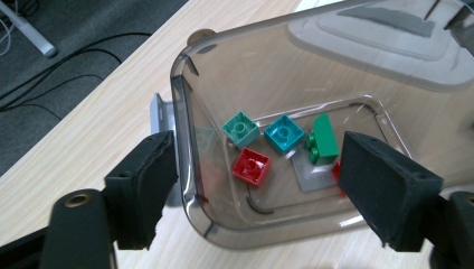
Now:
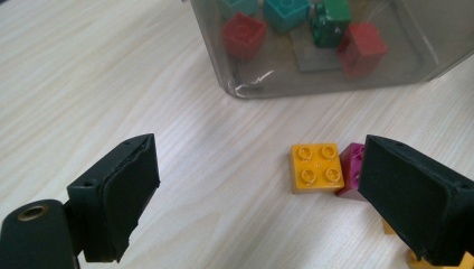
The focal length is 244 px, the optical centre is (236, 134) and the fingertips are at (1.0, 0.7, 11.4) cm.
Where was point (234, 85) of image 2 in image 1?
[249, 213]
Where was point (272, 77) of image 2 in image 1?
[278, 201]
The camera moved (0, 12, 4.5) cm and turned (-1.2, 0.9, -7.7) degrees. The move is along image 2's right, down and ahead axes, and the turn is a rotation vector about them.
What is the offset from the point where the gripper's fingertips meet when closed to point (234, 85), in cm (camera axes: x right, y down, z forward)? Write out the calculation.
Same point in image 1: (249, 213)
Lens distortion: small
Without the rotation = (249, 213) rotated by (1.2, -0.9, 7.7) degrees = (235, 208)
Parallax in y = 208 - 85 = 123 px
Pixels from centre = 208 - 134 = 74 px
Depth = (focal length * move down - pixels from centre * move ahead) / parallax = (244 * 12 - 74 * 4.5) / 123 = (2928 - 333) / 123 = 2595 / 123 = 21.1 cm
Right of the camera = (x - centre x) * depth / focal length = (234 - 236) * 21.1 / 244 = -0.2 cm
Down from the camera = (y - centre y) * depth / focal length = (85 - 134) * 21.1 / 244 = -4.2 cm
Offset = (right, down, depth) - fingertips = (-0.2, -4.2, 21.1) - (1.0, 0.7, 11.4) = (-1.2, -4.9, 9.7) cm
Between the fingers? no
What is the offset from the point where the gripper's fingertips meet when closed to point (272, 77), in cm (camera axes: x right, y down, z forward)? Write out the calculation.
Same point in image 1: (278, 201)
Lens distortion: small
Without the rotation = (278, 201) rotated by (1.2, -0.9, 7.7) degrees = (265, 200)
Parallax in y = 200 - 77 = 123 px
Pixels from centre = 200 - 134 = 66 px
Depth = (focal length * move down - pixels from centre * move ahead) / parallax = (244 * 12 - 66 * 4.5) / 123 = (2928 - 297) / 123 = 2631 / 123 = 21.4 cm
Right of the camera = (x - centre x) * depth / focal length = (272 - 236) * 21.4 / 244 = 3.2 cm
Down from the camera = (y - centre y) * depth / focal length = (77 - 134) * 21.4 / 244 = -5.0 cm
Offset = (right, down, depth) - fingertips = (3.2, -5.0, 21.4) - (1.0, 0.7, 11.4) = (2.2, -5.7, 10.0) cm
Between the fingers? no
